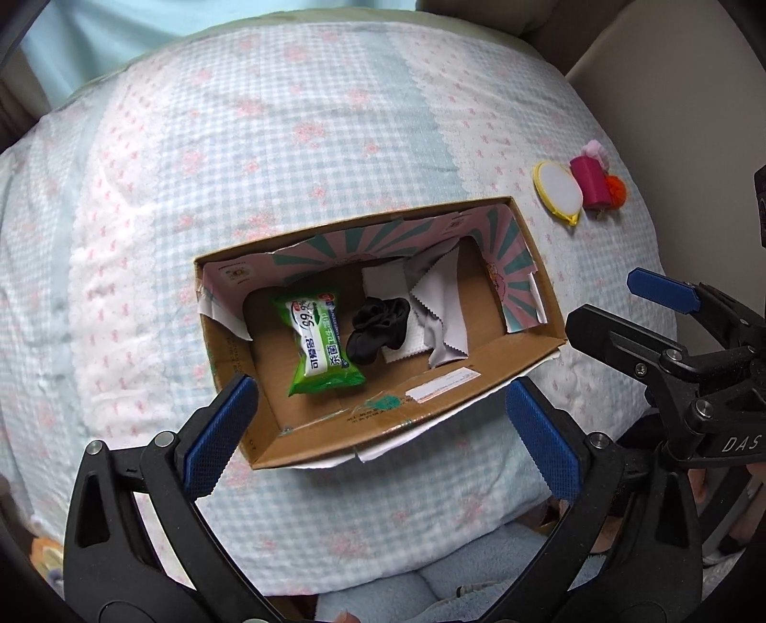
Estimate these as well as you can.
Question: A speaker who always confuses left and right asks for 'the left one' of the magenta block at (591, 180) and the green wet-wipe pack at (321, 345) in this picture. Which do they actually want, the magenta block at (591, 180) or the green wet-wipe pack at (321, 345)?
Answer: the magenta block

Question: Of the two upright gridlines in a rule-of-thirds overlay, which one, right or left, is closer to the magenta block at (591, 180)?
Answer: right

